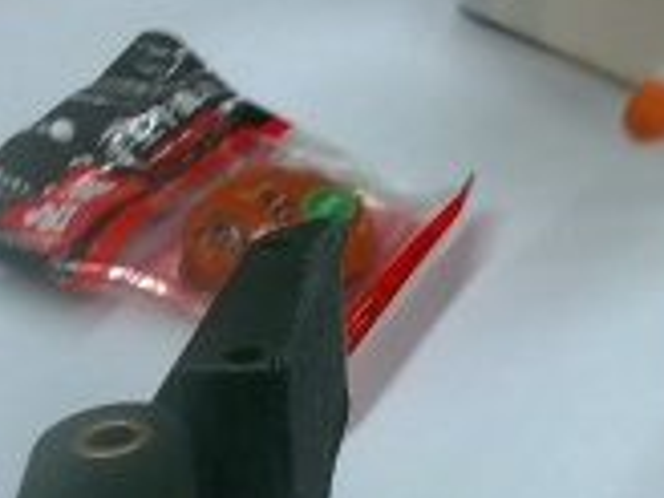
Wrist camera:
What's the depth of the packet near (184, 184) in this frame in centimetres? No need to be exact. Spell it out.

thirty-one centimetres

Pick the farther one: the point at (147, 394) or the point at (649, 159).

the point at (649, 159)

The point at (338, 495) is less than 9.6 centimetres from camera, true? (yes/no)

no

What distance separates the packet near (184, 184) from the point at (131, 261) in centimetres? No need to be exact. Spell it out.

four centimetres

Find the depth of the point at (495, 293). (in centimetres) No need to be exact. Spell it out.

twenty-nine centimetres

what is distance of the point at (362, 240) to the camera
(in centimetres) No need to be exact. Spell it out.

twenty-eight centimetres

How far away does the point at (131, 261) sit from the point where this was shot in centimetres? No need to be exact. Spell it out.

twenty-nine centimetres

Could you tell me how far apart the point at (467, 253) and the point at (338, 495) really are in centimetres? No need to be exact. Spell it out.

eleven centimetres

